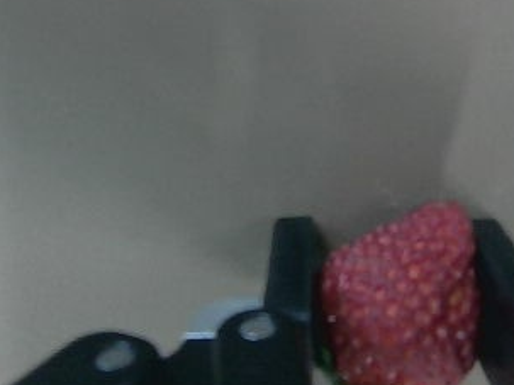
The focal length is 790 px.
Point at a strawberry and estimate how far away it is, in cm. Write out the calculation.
Location: (399, 299)
Edge pixels: (325, 316), (477, 303)
Size in pixels = √((477 - 325)² + (316 - 303)²) = 153 px
True size ≈ 2.6 cm
Depth = focal length × true size / size in pixels = 790 × 2.6 / 153 = 13.4 cm
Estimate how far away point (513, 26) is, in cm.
13.0
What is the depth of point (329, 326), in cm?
13.2
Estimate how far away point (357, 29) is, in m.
0.133
